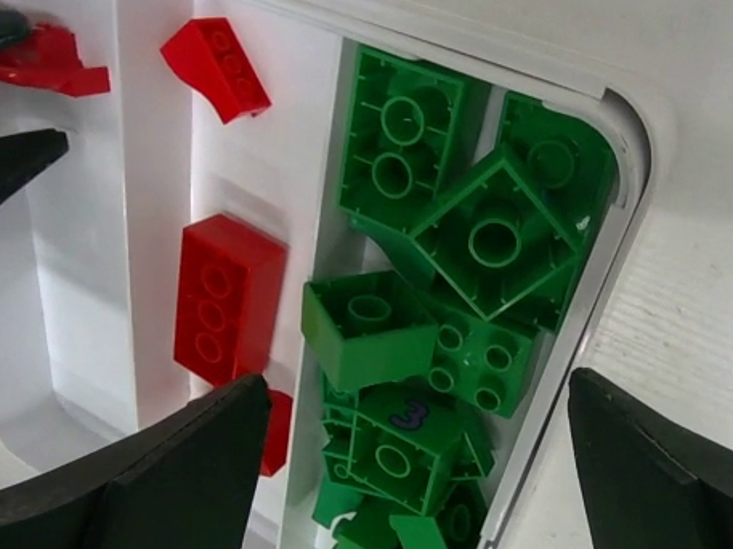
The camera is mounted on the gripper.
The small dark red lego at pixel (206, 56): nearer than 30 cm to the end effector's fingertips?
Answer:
Yes.
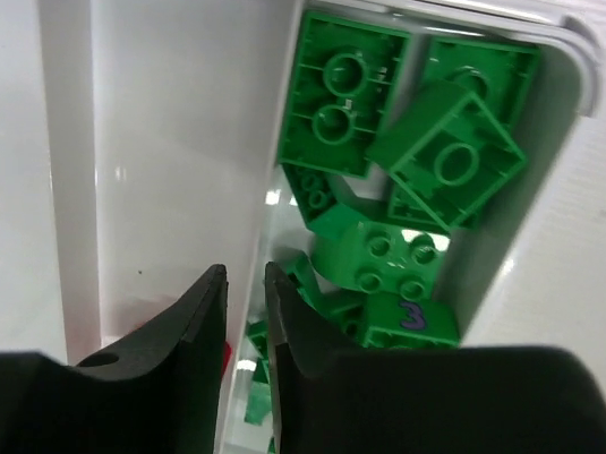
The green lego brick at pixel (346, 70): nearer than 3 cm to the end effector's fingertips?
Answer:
No.
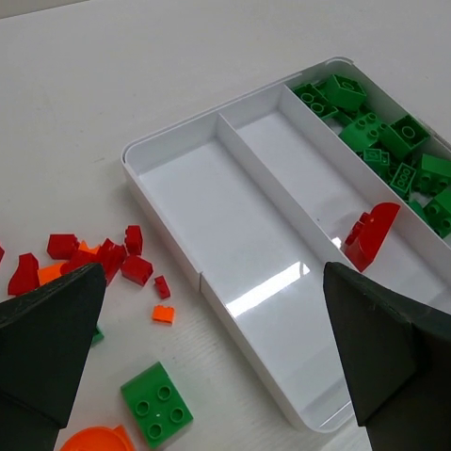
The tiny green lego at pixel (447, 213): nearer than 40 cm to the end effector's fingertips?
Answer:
Yes.
